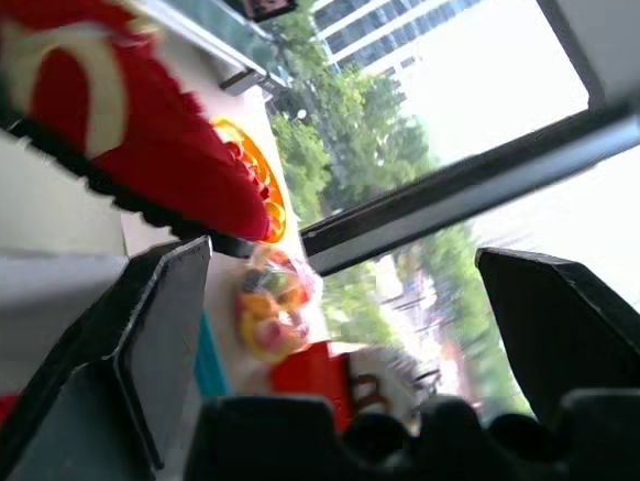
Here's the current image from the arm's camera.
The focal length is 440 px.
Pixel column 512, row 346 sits 3.5 in from the camera.
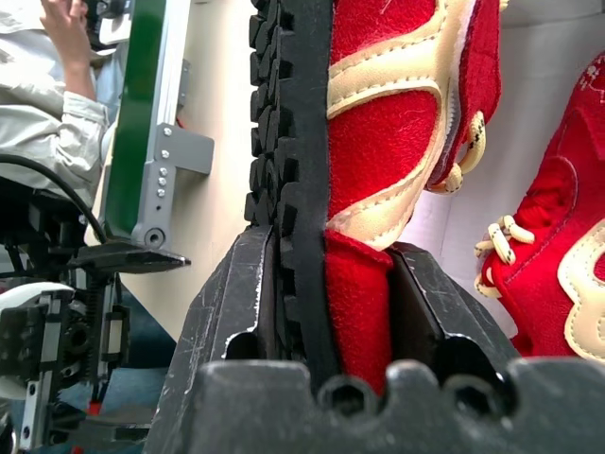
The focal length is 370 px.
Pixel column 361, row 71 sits 3.1 in from the camera.
